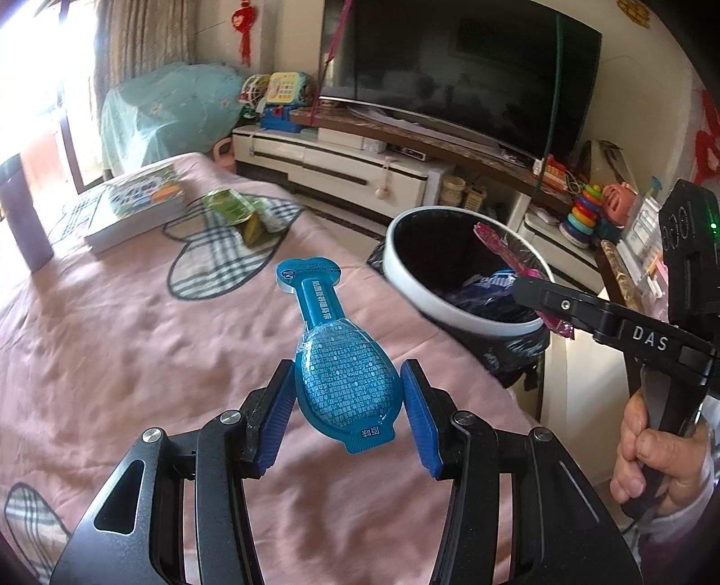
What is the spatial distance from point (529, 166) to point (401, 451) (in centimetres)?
117.1

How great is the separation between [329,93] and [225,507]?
5.054ft

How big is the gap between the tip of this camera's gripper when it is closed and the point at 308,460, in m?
0.072

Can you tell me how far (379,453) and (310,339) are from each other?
0.095m

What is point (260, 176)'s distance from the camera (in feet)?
4.771

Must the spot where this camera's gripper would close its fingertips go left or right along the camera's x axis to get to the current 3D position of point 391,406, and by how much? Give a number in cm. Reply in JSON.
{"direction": "right", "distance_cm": 1.8}

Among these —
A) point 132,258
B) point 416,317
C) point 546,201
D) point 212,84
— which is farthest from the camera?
point 212,84

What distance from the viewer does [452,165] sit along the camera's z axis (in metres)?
1.023

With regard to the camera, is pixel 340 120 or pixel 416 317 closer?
pixel 416 317

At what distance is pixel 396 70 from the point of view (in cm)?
90.5

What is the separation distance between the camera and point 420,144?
0.905 metres

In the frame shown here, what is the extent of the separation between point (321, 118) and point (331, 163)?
0.707ft

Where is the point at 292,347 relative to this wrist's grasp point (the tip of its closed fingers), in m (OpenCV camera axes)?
(-0.041, 0.004, 0.075)

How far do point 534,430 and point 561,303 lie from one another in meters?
0.085

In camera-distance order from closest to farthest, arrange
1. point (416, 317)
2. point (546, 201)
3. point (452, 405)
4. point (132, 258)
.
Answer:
point (452, 405), point (416, 317), point (132, 258), point (546, 201)

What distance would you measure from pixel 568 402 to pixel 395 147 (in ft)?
3.831

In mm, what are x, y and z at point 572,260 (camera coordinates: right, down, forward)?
(832, -131, 766)

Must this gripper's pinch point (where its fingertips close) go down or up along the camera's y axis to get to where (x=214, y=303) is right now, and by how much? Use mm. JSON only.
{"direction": "up", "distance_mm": 28}

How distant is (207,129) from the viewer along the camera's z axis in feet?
3.996

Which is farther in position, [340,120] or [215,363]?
[340,120]

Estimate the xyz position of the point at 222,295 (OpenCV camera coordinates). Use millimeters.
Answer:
(-113, 0, 235)

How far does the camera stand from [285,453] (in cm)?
15.0

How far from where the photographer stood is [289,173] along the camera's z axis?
1296 mm

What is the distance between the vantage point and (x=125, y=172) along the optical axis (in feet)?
4.035

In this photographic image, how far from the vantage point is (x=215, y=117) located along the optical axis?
1.206 meters

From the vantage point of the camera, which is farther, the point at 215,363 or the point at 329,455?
the point at 215,363

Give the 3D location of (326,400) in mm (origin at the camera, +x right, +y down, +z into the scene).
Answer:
(-8, 41, 102)
